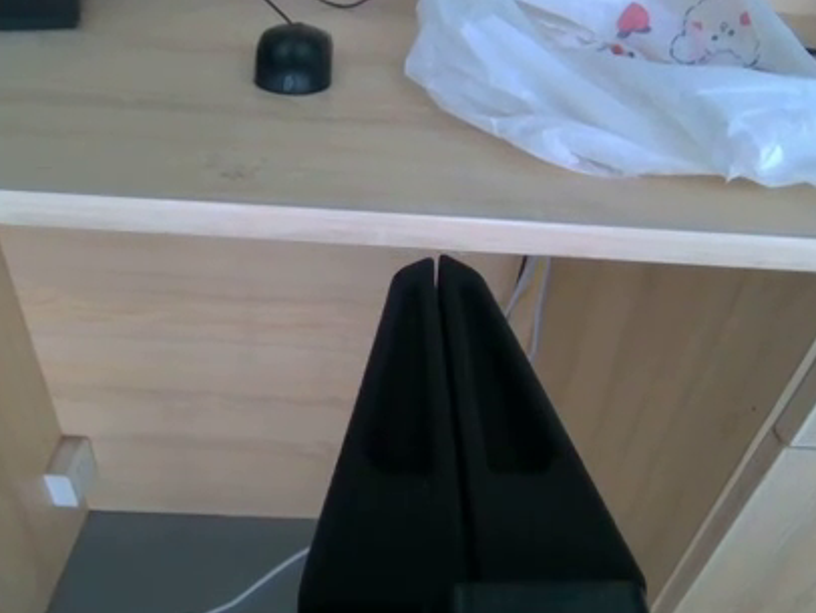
Determine whether the bag or the mouse is closer to the camera. Tell me briefly. Answer: The bag, I think.
What would you say the width of the mouse is (cm)? Answer in a sentence. Answer: I'd say 5.0 cm.
dist the bag at (531, 53) to the mouse at (294, 49) (cm)? Tell me briefly. Answer: 15.8 cm
